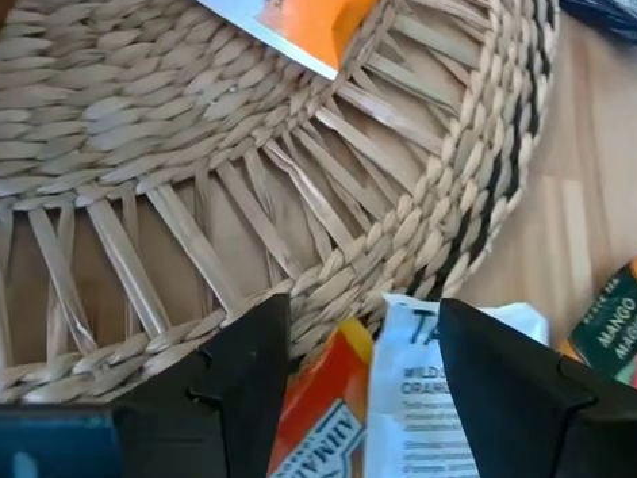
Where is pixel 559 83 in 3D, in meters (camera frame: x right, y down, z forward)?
(0.093, -0.060, 0.166)

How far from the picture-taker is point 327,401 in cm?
10.5

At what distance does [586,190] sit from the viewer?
157 mm

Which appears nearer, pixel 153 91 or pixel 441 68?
pixel 153 91

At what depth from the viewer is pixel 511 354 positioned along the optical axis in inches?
2.93

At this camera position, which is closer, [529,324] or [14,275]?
[14,275]

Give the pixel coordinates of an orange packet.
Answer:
[325,410]

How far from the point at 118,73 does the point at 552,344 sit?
0.15 meters

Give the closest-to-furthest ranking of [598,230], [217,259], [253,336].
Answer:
1. [253,336]
2. [217,259]
3. [598,230]

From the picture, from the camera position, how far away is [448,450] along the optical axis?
11.1 cm

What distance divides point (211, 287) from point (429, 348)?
0.06 meters

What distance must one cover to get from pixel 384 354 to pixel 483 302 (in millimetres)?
41

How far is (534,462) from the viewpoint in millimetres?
66

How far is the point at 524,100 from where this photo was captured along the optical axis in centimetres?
15.7

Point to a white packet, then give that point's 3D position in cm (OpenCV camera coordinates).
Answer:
(432, 389), at (2.9, 3.9, 11.2)

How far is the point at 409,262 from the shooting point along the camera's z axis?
0.417 feet

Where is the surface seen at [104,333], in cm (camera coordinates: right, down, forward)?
(-4.7, 2.1, 9.7)

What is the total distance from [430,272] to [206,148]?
72 mm

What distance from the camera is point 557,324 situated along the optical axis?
5.47 inches
